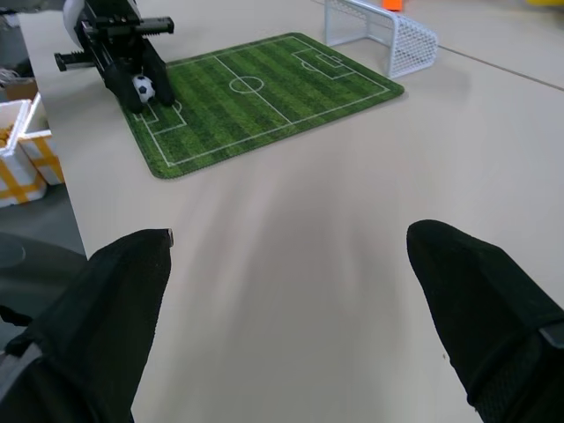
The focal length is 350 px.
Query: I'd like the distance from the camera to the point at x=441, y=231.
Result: In camera coordinates, the point at x=441, y=231 has a depth of 8.6 cm.
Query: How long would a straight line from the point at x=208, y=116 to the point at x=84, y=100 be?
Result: As the crow flies, the point at x=208, y=116 to the point at x=84, y=100 is 14.3 cm.
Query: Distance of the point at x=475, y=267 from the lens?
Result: The estimated depth of the point at x=475, y=267 from the camera is 7.1 cm.
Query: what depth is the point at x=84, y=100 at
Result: Along the camera's viewing axis, the point at x=84, y=100 is 34.4 cm out.
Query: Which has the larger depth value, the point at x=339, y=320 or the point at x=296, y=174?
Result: For the point at x=339, y=320 versus the point at x=296, y=174, the deeper object is the point at x=296, y=174.
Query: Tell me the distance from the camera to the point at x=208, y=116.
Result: Relative to the camera, the point at x=208, y=116 sits at a depth of 30.1 cm.
